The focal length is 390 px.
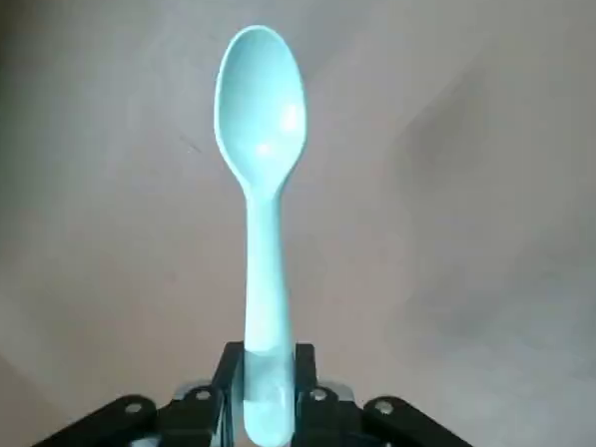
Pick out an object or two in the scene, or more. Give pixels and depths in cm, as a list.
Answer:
- spoon [262, 185]: 13.2 cm

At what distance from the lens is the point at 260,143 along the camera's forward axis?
135 mm

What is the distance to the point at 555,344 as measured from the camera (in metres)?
0.236

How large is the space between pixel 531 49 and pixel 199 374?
0.320 m

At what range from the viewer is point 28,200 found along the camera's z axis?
0.324m

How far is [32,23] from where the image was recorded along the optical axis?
277 millimetres

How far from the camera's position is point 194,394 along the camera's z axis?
107mm

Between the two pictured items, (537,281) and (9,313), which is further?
(9,313)

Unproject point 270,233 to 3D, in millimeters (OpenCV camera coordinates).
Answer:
(-10, 4, 132)

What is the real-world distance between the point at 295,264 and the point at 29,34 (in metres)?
0.258

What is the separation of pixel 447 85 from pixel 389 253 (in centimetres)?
10.5

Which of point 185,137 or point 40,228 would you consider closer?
point 185,137

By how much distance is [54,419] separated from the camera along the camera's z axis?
0.391 m

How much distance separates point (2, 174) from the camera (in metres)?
0.324

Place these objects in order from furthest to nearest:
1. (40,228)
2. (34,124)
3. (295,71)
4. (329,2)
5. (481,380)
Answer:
(40,228)
(34,124)
(481,380)
(329,2)
(295,71)

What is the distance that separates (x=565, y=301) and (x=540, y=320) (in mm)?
18

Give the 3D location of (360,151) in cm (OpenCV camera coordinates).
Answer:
(3.8, -4.4, 23.6)

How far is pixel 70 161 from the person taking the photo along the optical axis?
30.1cm
